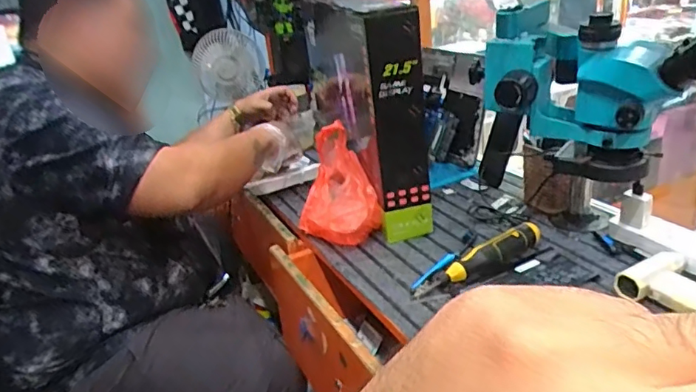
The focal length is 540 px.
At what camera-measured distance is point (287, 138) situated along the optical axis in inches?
43.31

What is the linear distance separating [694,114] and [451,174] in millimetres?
1429

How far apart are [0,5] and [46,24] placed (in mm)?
1181

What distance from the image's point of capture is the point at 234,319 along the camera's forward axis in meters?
1.065

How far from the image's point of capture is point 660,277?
2.205 feet

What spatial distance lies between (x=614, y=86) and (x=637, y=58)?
12.0 centimetres

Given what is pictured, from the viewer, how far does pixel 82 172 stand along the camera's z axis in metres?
0.818

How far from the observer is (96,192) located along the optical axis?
2.732ft

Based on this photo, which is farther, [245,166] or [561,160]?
[245,166]

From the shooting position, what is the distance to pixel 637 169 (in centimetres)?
73.1

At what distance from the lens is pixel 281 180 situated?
1075mm

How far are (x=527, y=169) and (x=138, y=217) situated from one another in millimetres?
673

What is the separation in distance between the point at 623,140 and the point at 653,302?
207mm

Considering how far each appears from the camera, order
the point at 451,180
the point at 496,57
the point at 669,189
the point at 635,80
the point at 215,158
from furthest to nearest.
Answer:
1. the point at 669,189
2. the point at 451,180
3. the point at 215,158
4. the point at 496,57
5. the point at 635,80

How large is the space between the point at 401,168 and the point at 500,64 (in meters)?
0.207

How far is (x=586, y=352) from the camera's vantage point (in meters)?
0.091

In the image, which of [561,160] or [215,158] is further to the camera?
[215,158]

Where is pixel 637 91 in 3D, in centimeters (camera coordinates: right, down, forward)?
(35.0, -12.7, 65.1)

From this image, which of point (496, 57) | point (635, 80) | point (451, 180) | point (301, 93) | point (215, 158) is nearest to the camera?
point (635, 80)

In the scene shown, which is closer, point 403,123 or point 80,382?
point 403,123

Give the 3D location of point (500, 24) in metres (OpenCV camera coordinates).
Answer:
(0.218, -0.244, 0.767)

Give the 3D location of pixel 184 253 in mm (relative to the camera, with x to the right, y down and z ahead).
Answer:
(-321, 112, 1055)

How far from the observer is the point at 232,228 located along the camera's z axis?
1.341 metres
